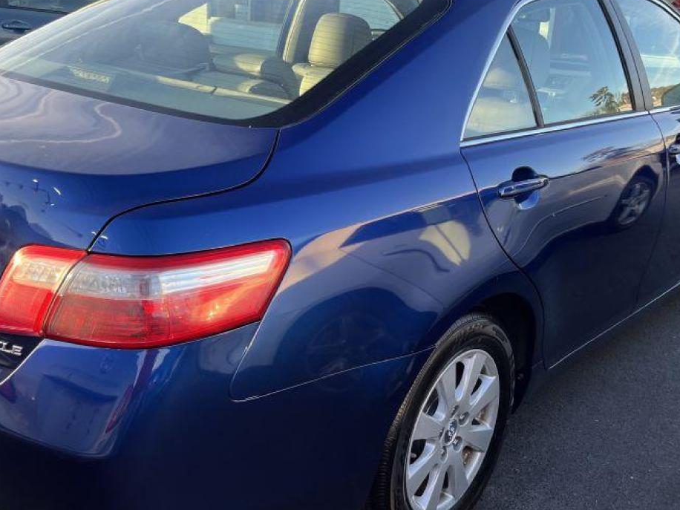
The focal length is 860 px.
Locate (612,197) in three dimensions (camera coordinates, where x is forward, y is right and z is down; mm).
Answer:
(2938, 902, -194)

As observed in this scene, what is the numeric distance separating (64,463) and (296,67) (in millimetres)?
1270

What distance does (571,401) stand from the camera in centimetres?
349

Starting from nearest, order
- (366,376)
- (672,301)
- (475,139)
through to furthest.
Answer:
(366,376) < (475,139) < (672,301)

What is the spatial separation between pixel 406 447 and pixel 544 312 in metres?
0.72

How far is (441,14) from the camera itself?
2443 mm

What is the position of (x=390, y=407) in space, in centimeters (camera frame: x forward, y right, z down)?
(211, 12, 37)

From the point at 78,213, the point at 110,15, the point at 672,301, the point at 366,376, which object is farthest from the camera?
the point at 672,301

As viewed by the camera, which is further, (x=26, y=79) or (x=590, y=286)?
(x=590, y=286)

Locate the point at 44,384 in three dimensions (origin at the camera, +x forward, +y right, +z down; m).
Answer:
(1.67, -0.58, 0.26)

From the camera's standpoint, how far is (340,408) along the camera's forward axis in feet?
6.46

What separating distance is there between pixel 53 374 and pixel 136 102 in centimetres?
81

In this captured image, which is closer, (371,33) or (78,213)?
(78,213)

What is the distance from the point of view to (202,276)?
1.69m

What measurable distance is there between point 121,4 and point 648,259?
7.12ft

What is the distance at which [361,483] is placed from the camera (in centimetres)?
213

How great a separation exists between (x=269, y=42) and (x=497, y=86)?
2.44 feet

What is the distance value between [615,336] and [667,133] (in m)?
0.79

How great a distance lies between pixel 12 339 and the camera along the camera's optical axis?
172 centimetres

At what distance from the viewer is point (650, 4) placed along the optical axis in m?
3.64

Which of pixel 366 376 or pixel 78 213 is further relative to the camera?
pixel 366 376

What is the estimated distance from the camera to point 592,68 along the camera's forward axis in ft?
10.2

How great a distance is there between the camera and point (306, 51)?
98.9 inches
